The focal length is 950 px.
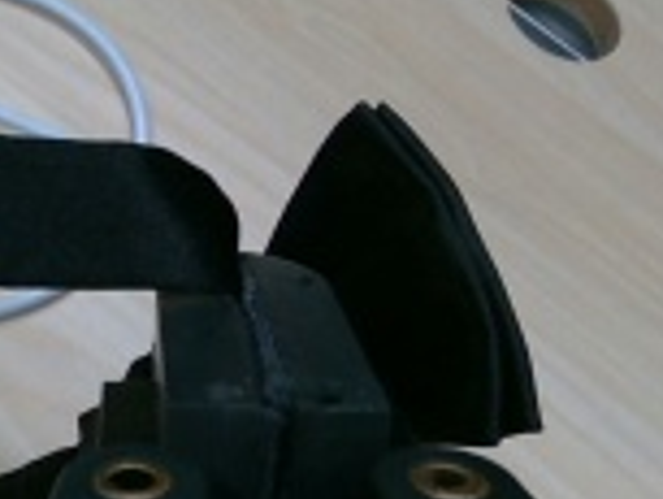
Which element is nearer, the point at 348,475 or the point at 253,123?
the point at 348,475

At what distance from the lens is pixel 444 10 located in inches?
15.51

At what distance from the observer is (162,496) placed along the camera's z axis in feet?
0.226

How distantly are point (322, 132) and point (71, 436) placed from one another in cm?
14.5

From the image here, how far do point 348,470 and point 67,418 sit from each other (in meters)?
0.205

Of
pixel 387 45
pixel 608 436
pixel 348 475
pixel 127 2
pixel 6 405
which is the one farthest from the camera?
pixel 387 45

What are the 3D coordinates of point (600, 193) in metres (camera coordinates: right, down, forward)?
(0.096, -0.020, 0.372)

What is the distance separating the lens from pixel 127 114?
325 mm

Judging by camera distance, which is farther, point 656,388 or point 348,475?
point 656,388

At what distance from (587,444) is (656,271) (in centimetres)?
7.7

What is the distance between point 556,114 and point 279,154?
0.115m

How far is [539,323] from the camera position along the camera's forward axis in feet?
1.103

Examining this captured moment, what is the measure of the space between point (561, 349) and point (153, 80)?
0.168 meters

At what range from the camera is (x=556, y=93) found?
39.0 centimetres

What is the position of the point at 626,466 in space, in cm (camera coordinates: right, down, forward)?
(9.1, 6.9, 32.0)

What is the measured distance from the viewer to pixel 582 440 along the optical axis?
1.049ft

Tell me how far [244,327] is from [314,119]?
261 mm

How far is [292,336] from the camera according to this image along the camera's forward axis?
91 millimetres

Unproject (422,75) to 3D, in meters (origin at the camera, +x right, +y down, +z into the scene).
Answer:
(0.033, -0.066, 0.374)

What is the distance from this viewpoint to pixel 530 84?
388 millimetres

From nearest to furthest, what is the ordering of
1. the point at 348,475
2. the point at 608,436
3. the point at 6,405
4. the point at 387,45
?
1. the point at 348,475
2. the point at 6,405
3. the point at 608,436
4. the point at 387,45

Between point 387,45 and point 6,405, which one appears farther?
point 387,45

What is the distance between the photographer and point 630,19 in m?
0.423
